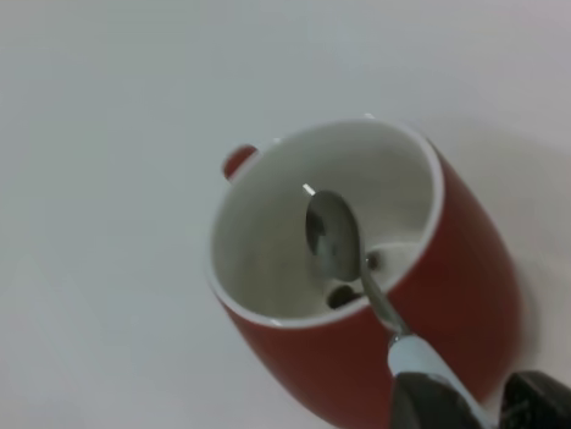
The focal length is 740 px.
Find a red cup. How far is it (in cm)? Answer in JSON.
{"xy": [444, 271], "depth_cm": 20.8}
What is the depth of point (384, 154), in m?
0.238
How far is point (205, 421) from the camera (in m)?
0.315
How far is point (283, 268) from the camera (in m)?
0.269
